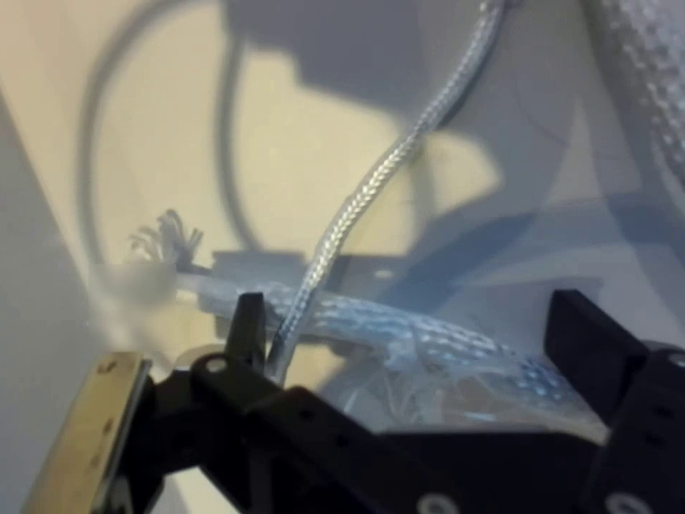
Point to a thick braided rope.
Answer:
(451, 335)

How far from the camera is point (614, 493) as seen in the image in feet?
0.24

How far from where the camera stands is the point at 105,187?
0.585 ft

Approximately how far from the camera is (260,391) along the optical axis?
4.09 inches

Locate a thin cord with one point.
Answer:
(367, 192)

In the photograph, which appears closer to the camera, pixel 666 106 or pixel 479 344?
pixel 666 106

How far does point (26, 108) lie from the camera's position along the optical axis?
0.18 metres

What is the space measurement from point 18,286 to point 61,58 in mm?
77

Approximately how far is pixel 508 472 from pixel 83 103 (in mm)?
166

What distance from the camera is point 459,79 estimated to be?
0.482ft

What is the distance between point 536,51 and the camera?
144 mm

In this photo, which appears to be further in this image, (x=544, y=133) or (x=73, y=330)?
(x=73, y=330)

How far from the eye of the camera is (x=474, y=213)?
161 mm

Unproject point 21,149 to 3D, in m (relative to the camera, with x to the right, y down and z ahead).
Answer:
(-0.113, -0.038, 0.179)

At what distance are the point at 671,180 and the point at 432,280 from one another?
7.1cm

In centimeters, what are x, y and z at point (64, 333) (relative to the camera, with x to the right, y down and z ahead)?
(-10.0, 2.8, 18.3)

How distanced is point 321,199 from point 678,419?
108 millimetres

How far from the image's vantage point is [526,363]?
0.16 meters
